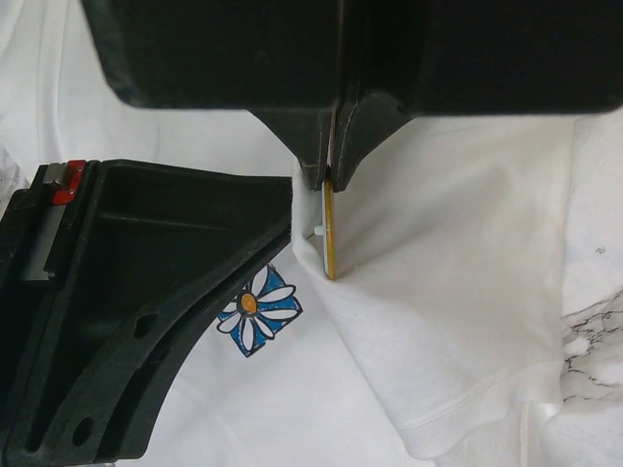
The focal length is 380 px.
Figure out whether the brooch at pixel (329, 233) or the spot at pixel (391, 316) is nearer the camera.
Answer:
brooch at pixel (329, 233)
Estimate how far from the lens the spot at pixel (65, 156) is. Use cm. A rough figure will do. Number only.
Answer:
36
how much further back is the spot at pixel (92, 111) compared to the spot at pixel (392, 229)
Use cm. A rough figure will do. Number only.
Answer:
15
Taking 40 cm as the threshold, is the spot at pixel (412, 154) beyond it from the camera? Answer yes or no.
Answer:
No
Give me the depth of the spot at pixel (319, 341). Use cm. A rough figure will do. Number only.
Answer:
29
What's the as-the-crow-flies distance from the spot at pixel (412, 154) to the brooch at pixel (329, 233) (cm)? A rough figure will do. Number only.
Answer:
8
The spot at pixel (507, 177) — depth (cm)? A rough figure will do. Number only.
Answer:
21
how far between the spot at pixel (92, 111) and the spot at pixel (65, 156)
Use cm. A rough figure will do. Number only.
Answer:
6
